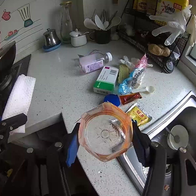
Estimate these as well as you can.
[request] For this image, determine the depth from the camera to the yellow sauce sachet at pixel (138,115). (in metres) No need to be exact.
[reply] 0.27 m
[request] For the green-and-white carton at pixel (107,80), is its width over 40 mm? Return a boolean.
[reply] true
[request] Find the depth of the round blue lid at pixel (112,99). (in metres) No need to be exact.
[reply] 0.28 m
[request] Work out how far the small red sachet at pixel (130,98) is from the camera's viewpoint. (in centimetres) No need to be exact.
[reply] 30 cm
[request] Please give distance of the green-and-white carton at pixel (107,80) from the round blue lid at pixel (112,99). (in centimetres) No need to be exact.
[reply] 7 cm
